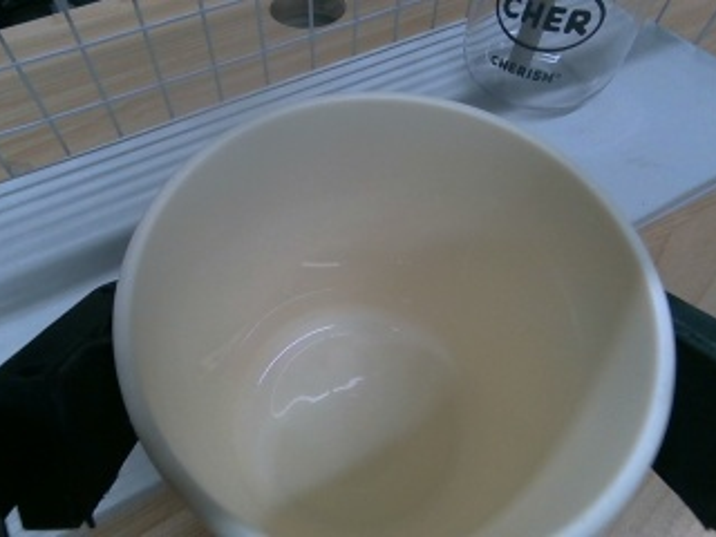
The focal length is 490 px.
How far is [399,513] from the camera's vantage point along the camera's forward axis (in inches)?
3.96

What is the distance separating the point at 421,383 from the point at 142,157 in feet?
0.542

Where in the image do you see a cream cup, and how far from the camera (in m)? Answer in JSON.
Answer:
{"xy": [394, 278], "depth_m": 0.120}

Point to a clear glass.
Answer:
[547,43]

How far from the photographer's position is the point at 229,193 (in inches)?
3.46

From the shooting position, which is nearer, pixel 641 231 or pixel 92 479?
pixel 92 479

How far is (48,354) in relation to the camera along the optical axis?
6.4 centimetres

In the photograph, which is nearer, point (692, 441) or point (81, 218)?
point (692, 441)

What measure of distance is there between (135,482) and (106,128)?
178 millimetres

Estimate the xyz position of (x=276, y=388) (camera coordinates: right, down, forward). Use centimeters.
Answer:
(-2.0, 2.9, 11.6)

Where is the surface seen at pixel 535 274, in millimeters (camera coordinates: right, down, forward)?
(34, 1, 96)

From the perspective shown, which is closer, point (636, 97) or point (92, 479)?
point (92, 479)

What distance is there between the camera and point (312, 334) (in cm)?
12.5

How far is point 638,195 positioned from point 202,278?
19.2cm

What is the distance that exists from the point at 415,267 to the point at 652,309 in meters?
0.052

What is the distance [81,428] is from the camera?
0.066m

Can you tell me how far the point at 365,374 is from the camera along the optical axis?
0.396 ft

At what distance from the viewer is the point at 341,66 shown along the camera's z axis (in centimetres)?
25.2

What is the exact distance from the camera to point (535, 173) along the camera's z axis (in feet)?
0.298
